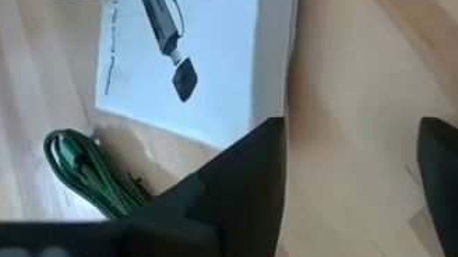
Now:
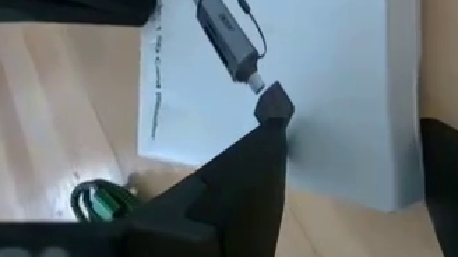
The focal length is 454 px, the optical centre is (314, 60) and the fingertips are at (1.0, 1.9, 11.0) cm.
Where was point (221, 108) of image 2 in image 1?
[153, 74]
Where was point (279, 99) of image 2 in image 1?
[189, 72]
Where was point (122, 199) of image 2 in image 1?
[85, 146]
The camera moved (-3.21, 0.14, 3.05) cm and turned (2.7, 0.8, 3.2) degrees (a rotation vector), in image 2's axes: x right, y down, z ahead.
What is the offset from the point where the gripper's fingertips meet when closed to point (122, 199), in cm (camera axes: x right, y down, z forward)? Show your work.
In image 1: (85, 146)
Lens distortion: small
Corrected for the turn = (85, 146) rotated by (-2.7, -0.8, -3.2) degrees = (80, 182)
Parallax in x = 80 - 122 = -42 px
Pixels from centre = 80 - 314 = -234 px
Depth = (focal length · move right - pixels from centre · move ahead) / parallax = (454 · (-3.21) - (-234) · 3.05) / (-42) = (-1457.34 - (-713.7)) / (-42) = -743.64 / (-42) = 17.7 cm
Right of the camera = (x - centre x) · depth / focal length = (122 - 314) · 17.7 / 454 = -7.5 cm
Down from the camera = (y - centre y) · depth / focal length = (199 - 60) · 17.7 / 454 = 5.4 cm
From the fingertips = (right, down, depth) - fingertips = (-7.5, 5.4, 17.7) - (1.0, 1.9, 11.0) = (-8.5, 3.5, 6.7) cm
Is that point where the fingertips would close? no
